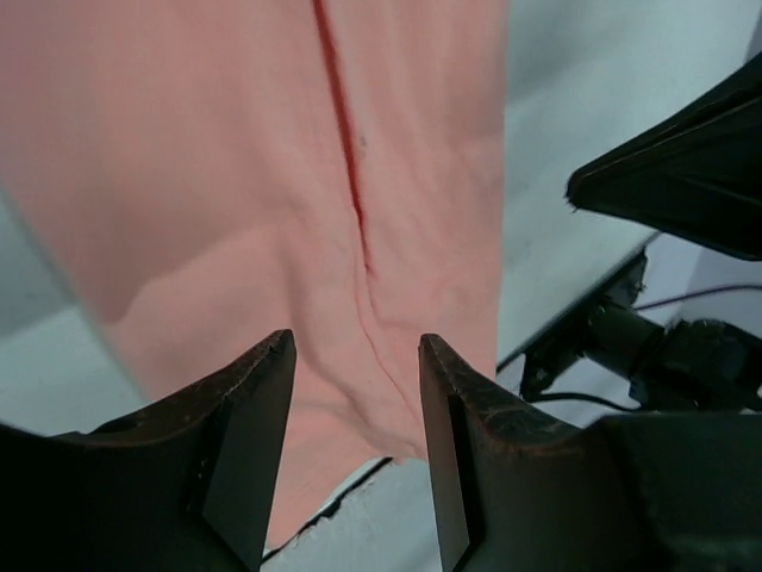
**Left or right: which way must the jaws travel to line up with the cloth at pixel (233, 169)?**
Left

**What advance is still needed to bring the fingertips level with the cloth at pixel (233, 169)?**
2.4 inches

